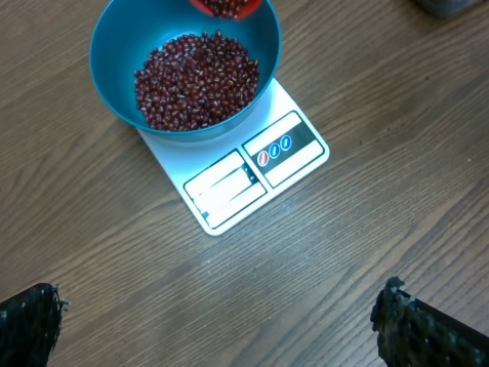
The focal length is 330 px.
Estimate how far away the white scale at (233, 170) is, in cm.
34.6
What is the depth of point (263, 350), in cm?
31.7
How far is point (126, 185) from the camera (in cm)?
37.0
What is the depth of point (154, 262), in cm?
34.6
